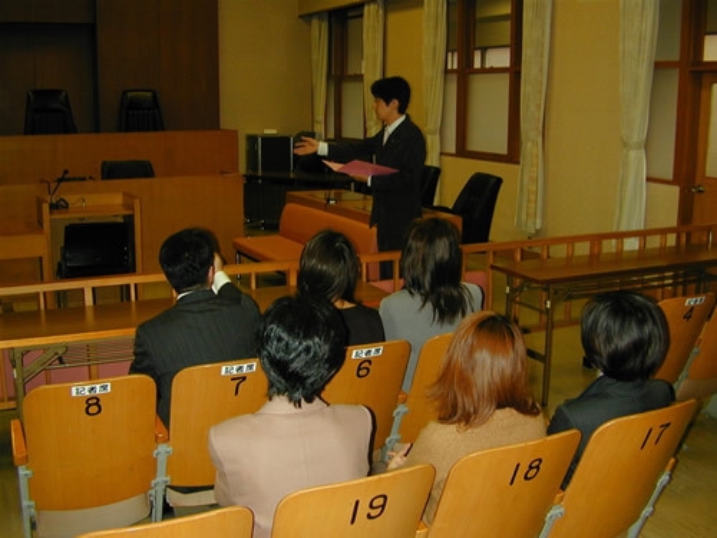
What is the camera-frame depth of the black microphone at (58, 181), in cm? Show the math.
Edges: (63, 170), (60, 209)
True size across the line of sight ≈ 29.8 cm
Size in the image = √((63 − 60)² + (209 − 170)²) = 39 px
Focal length ≈ 860 px
Depth = focal length × true size ÷ size in the image = 860 × 29.8 ÷ 39 = 657.1 cm
